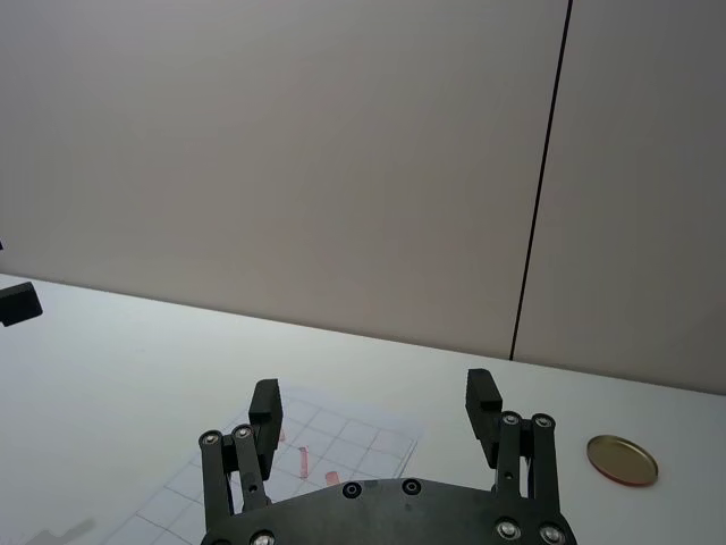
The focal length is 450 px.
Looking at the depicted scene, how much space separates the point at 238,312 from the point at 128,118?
13.03 inches

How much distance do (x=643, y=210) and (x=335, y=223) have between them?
0.37m

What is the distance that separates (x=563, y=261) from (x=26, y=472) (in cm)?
62.2

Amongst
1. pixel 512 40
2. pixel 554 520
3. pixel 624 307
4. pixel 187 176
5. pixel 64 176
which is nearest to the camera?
pixel 554 520

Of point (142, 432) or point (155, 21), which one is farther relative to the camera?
point (155, 21)

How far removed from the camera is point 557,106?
0.48 meters

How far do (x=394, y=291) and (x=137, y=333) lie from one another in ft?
1.27

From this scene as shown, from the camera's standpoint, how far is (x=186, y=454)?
457 millimetres

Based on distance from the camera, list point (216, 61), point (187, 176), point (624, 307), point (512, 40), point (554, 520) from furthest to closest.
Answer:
point (187, 176), point (216, 61), point (624, 307), point (512, 40), point (554, 520)

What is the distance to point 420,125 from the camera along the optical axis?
1.738 ft

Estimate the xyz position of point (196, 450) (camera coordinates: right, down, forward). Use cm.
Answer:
(-17.2, 18.5, 46.3)

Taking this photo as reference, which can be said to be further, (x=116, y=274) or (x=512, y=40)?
(x=116, y=274)

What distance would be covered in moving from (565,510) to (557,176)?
1.125 feet

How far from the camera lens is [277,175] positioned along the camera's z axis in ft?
2.00

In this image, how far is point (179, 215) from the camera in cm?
68.3

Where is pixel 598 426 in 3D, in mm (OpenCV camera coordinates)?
(263, 170, 492)

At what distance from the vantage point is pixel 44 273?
82.5 cm

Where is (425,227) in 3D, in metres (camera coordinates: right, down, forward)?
(0.083, -0.058, 0.574)

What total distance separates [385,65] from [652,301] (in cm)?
42.0

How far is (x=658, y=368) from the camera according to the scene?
553mm

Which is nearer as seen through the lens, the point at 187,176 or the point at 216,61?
the point at 216,61

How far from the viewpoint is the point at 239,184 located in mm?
632

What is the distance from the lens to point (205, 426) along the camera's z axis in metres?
0.49
